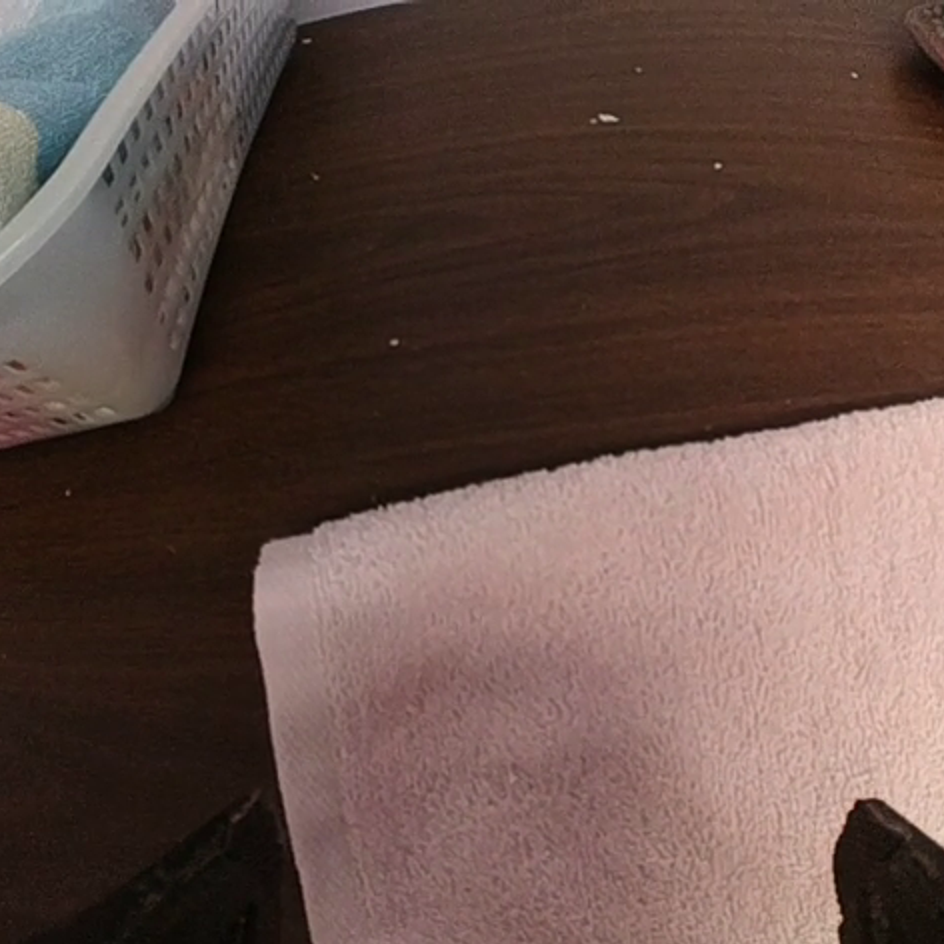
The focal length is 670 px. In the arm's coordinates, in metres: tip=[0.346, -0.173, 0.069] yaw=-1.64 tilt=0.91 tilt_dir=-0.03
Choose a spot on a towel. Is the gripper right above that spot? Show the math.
Towel: at (589, 705)
Spot straight below the gripper: (570, 839)
Gap right in the picture ≈ 0.004 m
Gap up in the picture ≈ 0.031 m
Picture right, in the arm's axes = (cos(yaw), sin(yaw)) = (cos(-1.64), sin(-1.64)) = (-0.069, -0.998)
Picture up, in the arm's axes = (-sin(yaw), cos(yaw)) = (0.998, -0.069)
Move = gap right × picture right + gap up × picture up = 0.004 × (-0.069, -0.998) + 0.031 × (0.998, -0.069) = (0.031, -0.006) m
Target = tip + move = (0.346, -0.173) + (0.031, -0.006) = (0.377, -0.179) m
Length of the move = √(0.031² + (-0.006)²) = 0.032 m
Lined up (within 0.02 m)? 0.032 ≥ 0.02, so no
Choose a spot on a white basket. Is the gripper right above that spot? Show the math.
White basket: at (57, 335)
Spot straight below the gripper: (570, 839)
Gap right in the picture ≈ -0.131 m
Gap up in the picture ≈ 0.106 m
Picture right, in the arm's axes = (cos(yaw), sin(yaw)) = (cos(-1.64), sin(-1.64)) = (-0.069, -0.998)
Picture up, in the arm's axes = (-sin(yaw), cos(yaw)) = (0.998, -0.069)
Move = gap right × picture right + gap up × picture up = -0.131 × (-0.069, -0.998) + 0.106 × (0.998, -0.069) = (0.115, 0.123) m
Target = tip + move = (0.346, -0.173) + (0.115, 0.123) = (0.461, -0.050) m
Length of the move = √(0.115² + 0.123²) = 0.168 m
Lined up (within 0.02 m)? 0.168 ≥ 0.02, so no
